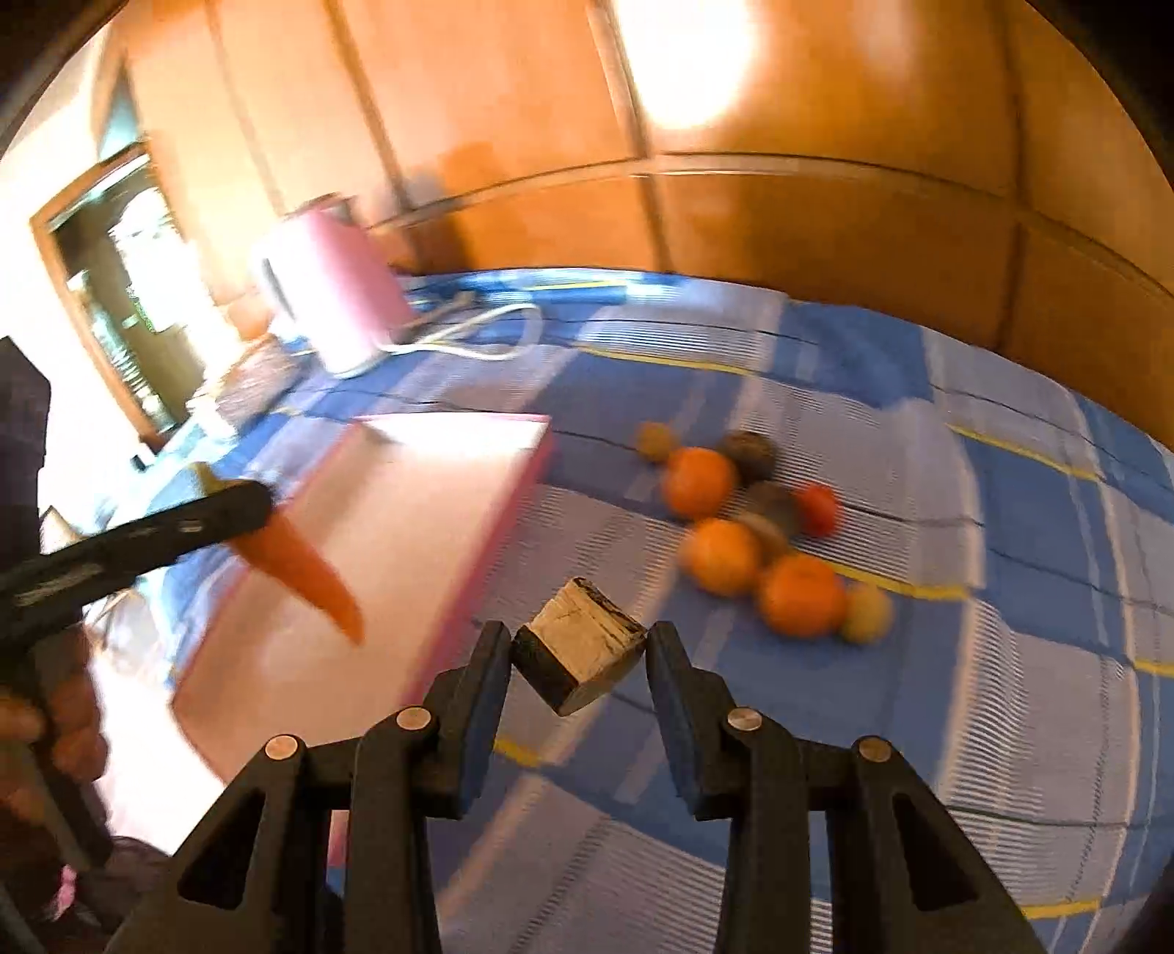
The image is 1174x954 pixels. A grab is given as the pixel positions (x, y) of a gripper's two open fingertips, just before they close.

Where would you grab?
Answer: [[726, 634], [853, 570]]

